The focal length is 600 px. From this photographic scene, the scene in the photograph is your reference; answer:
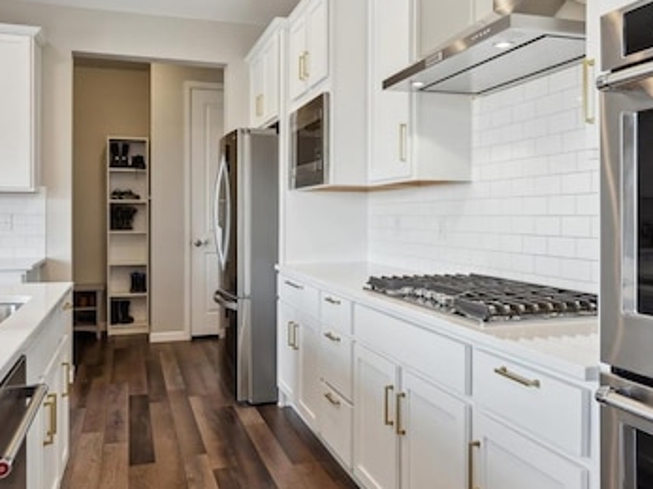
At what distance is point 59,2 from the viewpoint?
164 inches

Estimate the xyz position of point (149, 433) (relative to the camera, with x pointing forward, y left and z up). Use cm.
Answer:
(328, 94, -100)

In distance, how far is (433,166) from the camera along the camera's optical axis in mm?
2632

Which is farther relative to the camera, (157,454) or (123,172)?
(123,172)

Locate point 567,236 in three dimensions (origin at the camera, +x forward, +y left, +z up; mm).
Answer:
(2126, -849, 33)

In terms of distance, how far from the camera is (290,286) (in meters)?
3.46

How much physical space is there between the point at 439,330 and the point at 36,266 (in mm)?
3043

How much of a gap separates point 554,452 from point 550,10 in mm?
1418

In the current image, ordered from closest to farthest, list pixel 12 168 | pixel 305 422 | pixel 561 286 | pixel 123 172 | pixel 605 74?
1. pixel 605 74
2. pixel 561 286
3. pixel 305 422
4. pixel 12 168
5. pixel 123 172

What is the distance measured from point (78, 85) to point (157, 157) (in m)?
1.27

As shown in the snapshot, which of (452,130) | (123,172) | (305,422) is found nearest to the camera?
(452,130)

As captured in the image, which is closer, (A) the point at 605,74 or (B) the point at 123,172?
(A) the point at 605,74

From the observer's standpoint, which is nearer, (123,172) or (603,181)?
(603,181)

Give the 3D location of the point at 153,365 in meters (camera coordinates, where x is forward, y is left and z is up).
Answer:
(4.70, 1.33, -0.92)

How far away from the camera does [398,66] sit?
267 cm

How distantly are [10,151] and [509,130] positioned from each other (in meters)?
3.18

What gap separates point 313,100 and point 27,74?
204 cm

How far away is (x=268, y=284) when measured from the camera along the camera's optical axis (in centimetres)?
383

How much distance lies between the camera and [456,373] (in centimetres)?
171

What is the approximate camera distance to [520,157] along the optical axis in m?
2.36

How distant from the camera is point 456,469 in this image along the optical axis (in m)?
1.73

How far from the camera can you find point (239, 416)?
357 cm

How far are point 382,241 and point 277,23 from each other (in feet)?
5.00
